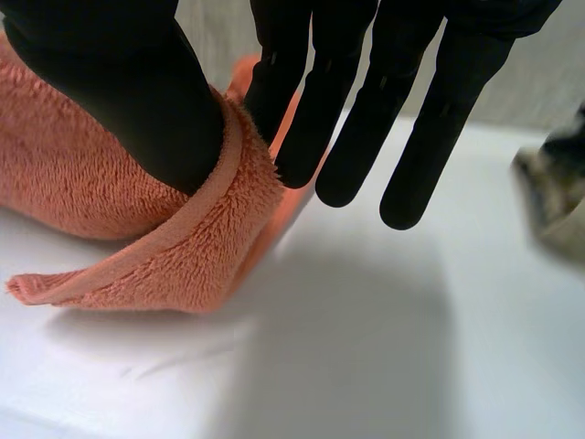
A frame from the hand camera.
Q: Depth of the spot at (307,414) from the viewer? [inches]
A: Around 5.1 inches.
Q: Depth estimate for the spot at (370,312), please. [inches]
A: Approximately 6.9 inches.
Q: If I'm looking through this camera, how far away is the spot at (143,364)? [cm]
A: Looks like 14.1 centimetres.
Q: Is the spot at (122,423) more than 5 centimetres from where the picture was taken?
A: Yes.
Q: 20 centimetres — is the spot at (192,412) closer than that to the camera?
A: Yes.
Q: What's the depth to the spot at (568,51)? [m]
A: I'd estimate 0.491 metres.
